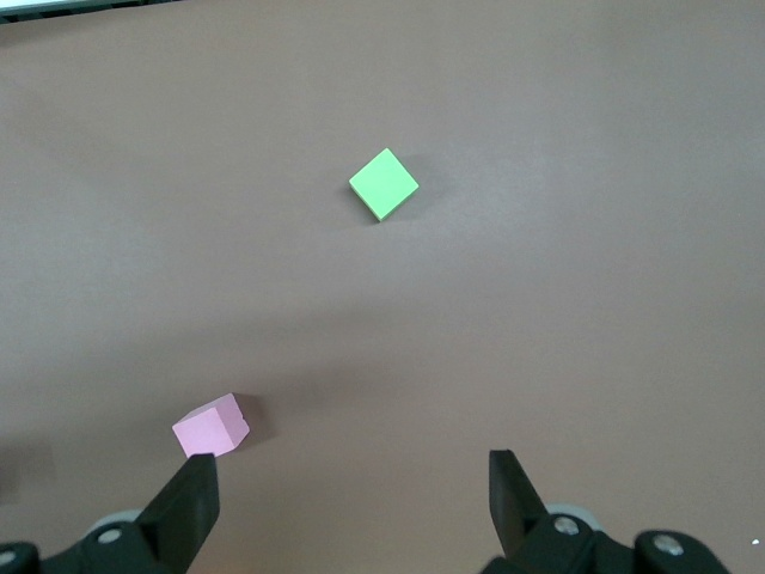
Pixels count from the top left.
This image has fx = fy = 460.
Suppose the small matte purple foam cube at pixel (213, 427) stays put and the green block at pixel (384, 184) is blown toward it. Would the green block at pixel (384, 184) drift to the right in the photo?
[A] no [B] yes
A

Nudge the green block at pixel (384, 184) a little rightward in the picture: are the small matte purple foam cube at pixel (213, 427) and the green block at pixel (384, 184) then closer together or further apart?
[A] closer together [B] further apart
B

